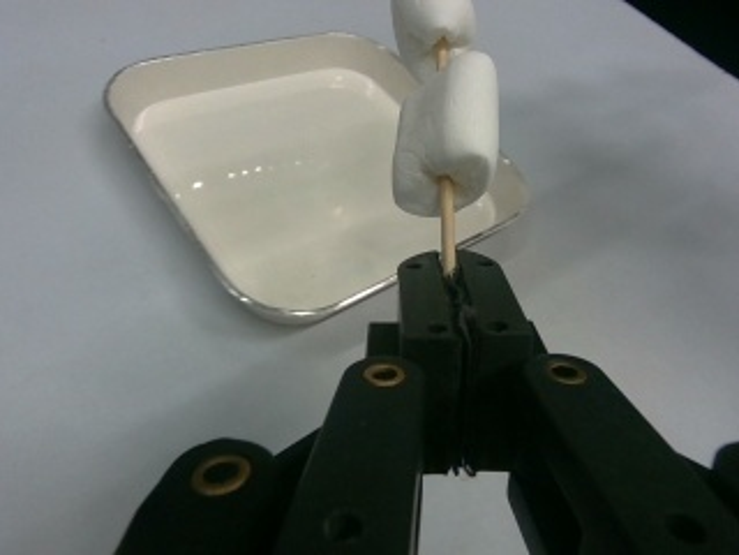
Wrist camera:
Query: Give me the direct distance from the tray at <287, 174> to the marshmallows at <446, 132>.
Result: around 0.134 meters
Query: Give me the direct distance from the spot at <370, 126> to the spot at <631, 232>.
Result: around 0.151 meters
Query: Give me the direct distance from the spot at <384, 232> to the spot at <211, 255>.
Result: around 0.077 meters
